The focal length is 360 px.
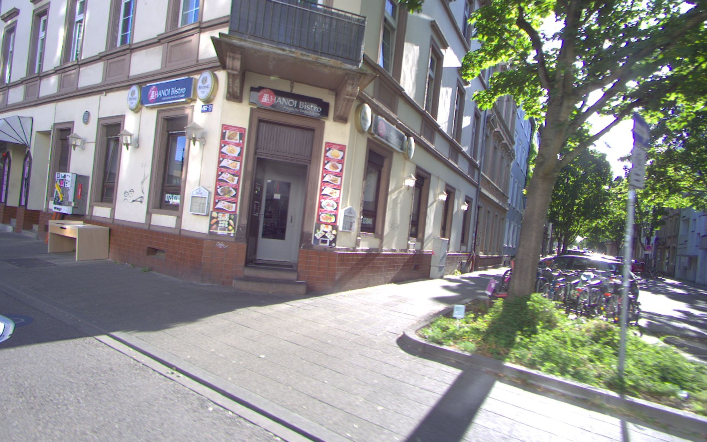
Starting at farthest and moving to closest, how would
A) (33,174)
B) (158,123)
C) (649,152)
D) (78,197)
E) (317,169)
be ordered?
(33,174) > (78,197) > (158,123) > (317,169) > (649,152)

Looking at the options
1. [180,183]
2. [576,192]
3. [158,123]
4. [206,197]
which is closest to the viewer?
[206,197]

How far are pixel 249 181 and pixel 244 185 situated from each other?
13 centimetres

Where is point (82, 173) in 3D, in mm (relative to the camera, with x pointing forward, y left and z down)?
(9957, 7481, -1522)

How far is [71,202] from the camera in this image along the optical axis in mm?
9441

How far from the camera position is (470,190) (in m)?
17.0

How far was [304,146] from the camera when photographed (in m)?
7.63

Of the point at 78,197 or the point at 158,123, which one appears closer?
the point at 158,123

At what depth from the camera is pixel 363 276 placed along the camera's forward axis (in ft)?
28.5

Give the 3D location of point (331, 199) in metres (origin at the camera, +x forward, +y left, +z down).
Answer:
(7.68, 0.49, -0.64)

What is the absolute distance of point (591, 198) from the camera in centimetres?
2780

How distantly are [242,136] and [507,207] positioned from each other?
22.9m

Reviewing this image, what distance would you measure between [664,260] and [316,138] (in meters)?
58.1

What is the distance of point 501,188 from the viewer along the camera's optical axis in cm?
2408

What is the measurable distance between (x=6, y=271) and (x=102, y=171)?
11.9 ft

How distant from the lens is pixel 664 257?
47574mm

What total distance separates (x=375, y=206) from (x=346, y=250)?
1964 mm

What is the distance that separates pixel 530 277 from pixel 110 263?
9078 millimetres

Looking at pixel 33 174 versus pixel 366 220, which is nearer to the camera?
pixel 366 220

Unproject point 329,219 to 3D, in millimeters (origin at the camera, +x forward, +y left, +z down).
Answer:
(7688, 539, -239)

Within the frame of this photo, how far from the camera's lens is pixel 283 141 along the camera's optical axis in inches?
296

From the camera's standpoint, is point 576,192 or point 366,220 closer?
point 366,220

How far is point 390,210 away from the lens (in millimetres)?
9885
